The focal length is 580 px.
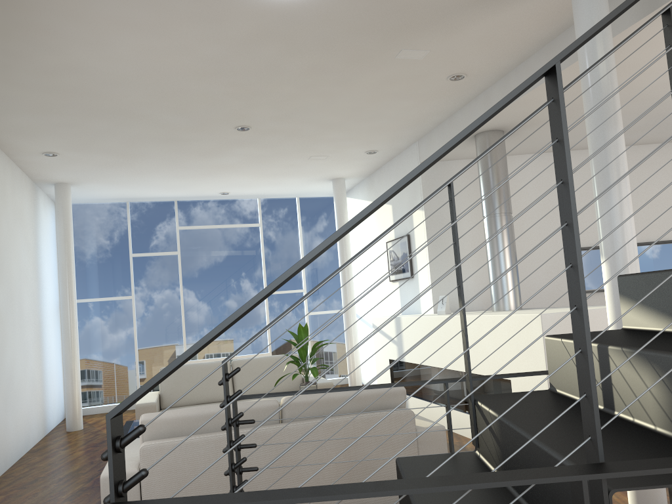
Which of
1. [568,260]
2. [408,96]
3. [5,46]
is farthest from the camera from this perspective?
[408,96]

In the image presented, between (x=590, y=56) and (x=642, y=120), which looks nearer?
(x=590, y=56)

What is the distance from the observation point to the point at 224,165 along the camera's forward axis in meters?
5.53

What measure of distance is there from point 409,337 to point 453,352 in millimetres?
792

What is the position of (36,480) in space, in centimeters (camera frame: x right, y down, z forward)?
(-197, 140, 383)

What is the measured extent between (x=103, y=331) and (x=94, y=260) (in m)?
0.83

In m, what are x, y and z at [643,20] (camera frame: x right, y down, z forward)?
(1.45, -1.16, 2.74)

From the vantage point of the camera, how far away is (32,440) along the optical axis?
16.2 feet

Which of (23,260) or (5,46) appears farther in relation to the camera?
(23,260)

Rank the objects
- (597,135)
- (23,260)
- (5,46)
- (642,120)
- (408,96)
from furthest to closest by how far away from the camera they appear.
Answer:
(23,260) → (642,120) → (408,96) → (5,46) → (597,135)

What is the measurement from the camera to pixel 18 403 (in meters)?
4.59

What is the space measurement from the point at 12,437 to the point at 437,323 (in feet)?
10.8

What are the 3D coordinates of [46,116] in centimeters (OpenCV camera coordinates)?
(-195, -101, 391)

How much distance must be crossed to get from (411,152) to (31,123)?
312 centimetres

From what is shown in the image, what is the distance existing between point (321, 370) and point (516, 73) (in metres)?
4.61

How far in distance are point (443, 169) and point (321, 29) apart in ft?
8.13

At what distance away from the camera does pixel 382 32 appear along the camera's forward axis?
309cm

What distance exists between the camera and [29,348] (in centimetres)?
505

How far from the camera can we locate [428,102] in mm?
4254

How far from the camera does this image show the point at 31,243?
5.34 m

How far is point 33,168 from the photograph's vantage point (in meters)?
5.14

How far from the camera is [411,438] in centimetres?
282
